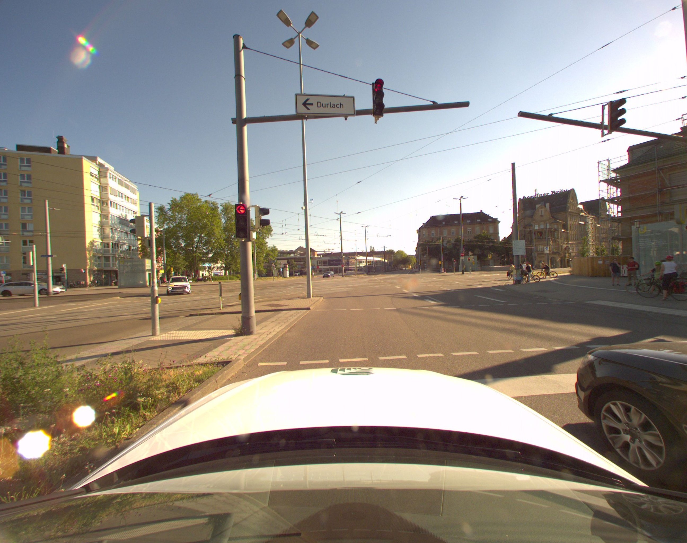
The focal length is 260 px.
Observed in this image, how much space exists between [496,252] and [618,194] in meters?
51.3

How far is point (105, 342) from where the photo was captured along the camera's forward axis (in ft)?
21.3

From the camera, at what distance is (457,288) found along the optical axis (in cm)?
1941

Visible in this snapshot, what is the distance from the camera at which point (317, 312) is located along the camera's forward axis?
964cm

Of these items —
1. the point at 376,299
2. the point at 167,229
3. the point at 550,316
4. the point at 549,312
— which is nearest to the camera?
the point at 550,316

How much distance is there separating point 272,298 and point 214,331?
8.82 meters

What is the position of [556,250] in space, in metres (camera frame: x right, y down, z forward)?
(64.82, -6.07, 79.87)

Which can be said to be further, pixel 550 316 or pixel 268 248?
pixel 268 248

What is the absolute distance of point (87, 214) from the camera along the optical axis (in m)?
46.0

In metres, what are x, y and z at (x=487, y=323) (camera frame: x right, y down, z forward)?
(3.93, 1.49, 7.24)

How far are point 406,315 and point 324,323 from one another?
9.33 feet

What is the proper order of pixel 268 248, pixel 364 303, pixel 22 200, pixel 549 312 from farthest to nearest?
1. pixel 268 248
2. pixel 22 200
3. pixel 364 303
4. pixel 549 312

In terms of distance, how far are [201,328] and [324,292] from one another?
11.5m

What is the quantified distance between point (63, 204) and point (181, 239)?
59.9 ft

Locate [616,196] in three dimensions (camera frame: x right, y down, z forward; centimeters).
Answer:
(2732, -736, 2623)

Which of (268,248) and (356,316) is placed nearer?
(356,316)

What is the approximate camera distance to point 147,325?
27.5 feet

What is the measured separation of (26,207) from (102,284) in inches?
629

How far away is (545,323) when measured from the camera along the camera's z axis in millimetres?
7106

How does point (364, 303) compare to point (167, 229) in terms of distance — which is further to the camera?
point (167, 229)

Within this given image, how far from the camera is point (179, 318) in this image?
9.40 metres

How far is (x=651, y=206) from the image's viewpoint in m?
24.6

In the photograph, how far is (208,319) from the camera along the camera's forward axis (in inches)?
352
